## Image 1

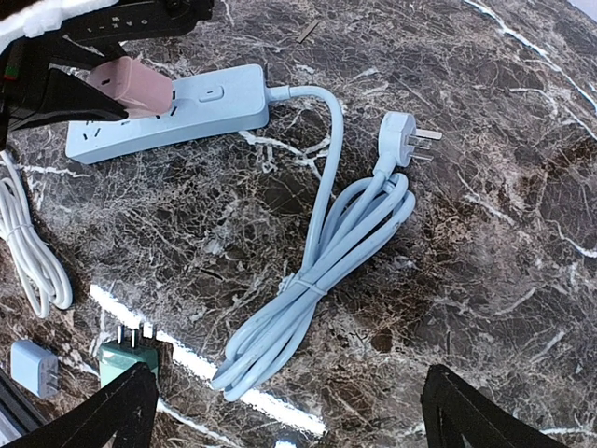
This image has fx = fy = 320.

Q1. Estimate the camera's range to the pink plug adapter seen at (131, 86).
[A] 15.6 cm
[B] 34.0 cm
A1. A

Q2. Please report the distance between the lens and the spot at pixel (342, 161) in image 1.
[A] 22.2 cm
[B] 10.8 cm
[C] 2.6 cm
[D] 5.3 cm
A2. A

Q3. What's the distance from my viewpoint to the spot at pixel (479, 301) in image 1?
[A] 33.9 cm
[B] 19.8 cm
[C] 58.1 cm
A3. B

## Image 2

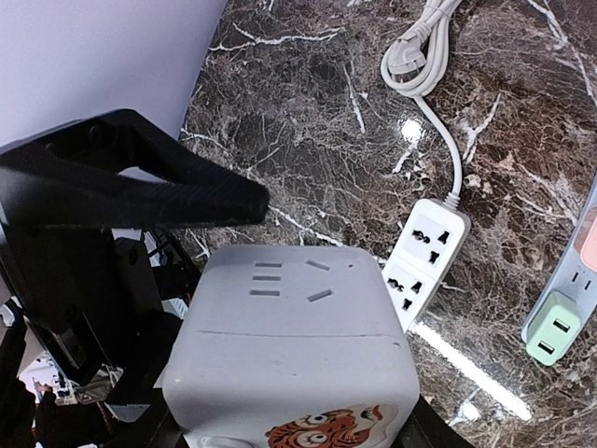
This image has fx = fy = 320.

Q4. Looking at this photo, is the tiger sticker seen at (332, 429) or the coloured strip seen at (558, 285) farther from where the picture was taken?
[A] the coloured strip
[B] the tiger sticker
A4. A

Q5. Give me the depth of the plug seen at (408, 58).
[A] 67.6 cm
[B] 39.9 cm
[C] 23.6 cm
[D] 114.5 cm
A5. C

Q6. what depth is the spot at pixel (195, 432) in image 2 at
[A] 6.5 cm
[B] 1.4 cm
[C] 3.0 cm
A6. A

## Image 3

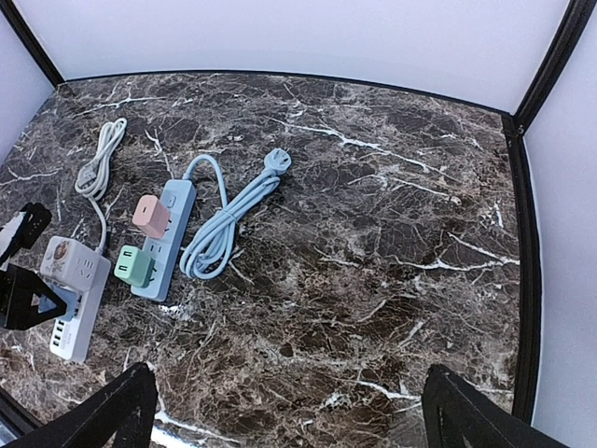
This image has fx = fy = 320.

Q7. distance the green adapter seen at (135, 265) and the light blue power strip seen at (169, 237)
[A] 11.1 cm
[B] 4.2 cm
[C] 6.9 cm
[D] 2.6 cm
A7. C

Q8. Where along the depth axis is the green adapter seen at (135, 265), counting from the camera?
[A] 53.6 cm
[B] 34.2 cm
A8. B

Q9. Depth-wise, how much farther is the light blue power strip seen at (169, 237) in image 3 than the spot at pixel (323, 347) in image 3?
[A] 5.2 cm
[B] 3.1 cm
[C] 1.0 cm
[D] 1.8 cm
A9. A

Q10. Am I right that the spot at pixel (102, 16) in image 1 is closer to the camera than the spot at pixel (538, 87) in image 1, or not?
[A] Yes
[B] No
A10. A

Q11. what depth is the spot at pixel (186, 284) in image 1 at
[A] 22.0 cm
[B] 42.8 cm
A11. A

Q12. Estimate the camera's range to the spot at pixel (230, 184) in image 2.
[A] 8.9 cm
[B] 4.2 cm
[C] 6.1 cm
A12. A

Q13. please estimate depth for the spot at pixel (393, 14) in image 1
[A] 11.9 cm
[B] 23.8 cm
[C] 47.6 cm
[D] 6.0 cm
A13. B

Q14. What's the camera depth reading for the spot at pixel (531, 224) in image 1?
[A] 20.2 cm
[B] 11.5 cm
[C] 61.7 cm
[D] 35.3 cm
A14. A

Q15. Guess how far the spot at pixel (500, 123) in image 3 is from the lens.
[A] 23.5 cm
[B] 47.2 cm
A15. B

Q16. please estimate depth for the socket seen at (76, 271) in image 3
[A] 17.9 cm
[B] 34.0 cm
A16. B

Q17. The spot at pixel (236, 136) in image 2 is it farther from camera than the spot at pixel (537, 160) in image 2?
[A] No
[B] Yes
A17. B

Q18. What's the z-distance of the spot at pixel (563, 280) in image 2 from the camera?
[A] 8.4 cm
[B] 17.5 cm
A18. B

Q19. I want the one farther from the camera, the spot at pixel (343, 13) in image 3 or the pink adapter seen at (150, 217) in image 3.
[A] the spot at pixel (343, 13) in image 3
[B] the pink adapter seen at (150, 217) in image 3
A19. A

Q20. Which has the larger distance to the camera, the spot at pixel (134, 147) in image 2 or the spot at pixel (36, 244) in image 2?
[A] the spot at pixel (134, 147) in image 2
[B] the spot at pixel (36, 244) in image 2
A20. A

